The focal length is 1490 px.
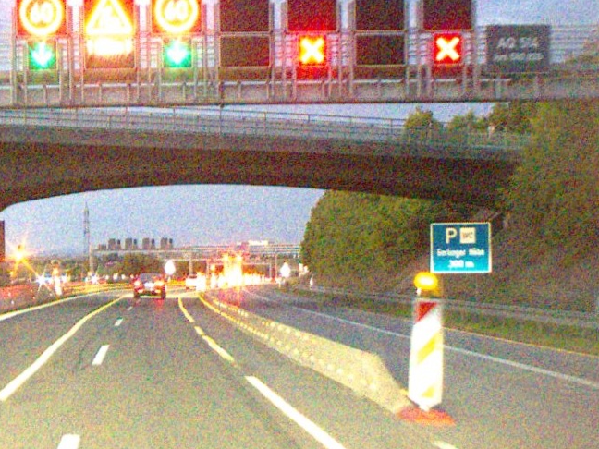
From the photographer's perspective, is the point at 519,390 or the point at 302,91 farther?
the point at 302,91

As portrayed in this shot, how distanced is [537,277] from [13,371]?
3986 cm

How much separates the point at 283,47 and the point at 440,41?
4185mm

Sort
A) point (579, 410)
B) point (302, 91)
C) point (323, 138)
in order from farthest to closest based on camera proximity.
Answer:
point (323, 138) → point (302, 91) → point (579, 410)

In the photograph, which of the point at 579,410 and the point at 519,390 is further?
the point at 519,390

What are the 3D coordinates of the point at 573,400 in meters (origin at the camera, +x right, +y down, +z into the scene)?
(3.45, 2.14, 19.29)

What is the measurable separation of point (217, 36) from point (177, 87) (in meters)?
1.78

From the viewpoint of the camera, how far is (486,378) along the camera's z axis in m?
23.1

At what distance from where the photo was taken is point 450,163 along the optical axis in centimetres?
8030

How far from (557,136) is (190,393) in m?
47.0

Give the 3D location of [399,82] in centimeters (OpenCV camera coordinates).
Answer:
(271, -369, 4137)

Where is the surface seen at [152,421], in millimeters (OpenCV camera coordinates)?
(-1538, 1976, 15586)

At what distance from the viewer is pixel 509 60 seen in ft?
134

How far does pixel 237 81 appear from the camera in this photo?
40.3 metres

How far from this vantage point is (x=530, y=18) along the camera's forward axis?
4032 cm

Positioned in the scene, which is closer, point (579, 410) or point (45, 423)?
point (45, 423)

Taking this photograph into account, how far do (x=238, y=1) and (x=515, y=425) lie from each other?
83.4ft

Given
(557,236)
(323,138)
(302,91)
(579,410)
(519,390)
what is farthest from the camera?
(323,138)

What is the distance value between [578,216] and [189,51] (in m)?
23.3

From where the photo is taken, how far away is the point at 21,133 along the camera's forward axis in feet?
214

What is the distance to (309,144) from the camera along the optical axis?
7319 cm

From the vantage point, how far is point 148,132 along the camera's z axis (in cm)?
6876

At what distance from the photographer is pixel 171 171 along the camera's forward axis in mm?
71515
